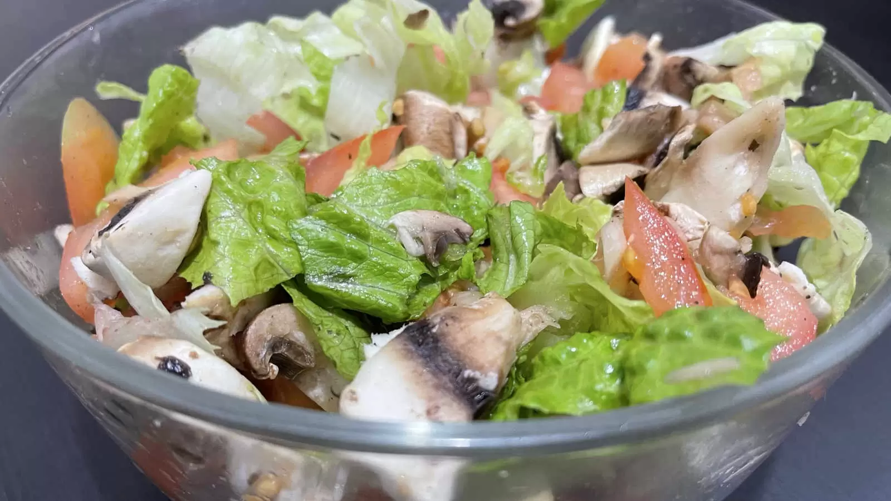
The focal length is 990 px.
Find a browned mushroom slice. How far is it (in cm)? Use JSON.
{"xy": [290, 354], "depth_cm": 21.9}
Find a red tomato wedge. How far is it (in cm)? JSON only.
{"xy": [659, 256], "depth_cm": 22.1}
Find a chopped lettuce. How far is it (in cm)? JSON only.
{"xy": [249, 224], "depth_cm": 23.1}
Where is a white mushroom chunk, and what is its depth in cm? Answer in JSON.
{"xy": [440, 364], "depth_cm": 19.8}
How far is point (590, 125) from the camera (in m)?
0.292
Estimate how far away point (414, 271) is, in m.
0.228
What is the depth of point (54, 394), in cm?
27.4
